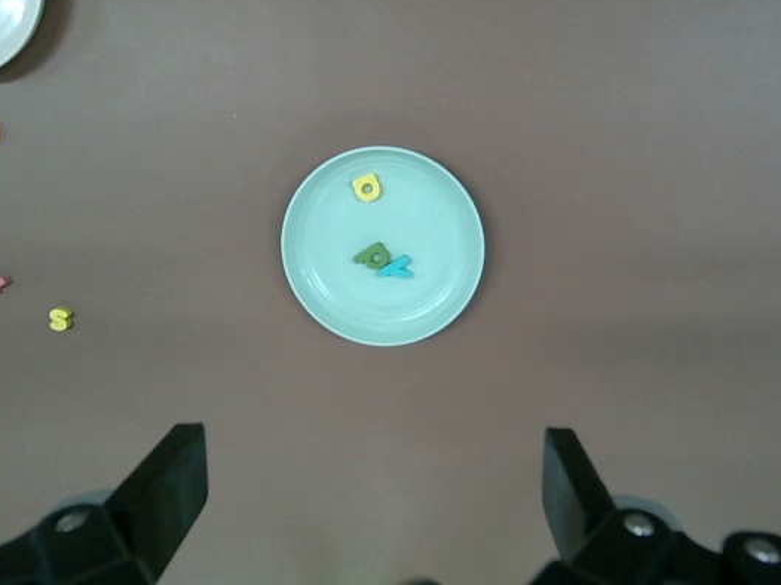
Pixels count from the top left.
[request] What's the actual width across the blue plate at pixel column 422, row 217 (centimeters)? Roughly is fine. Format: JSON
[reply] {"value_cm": 20}
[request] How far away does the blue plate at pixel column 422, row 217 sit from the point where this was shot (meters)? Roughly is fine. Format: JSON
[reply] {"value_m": 0.57}
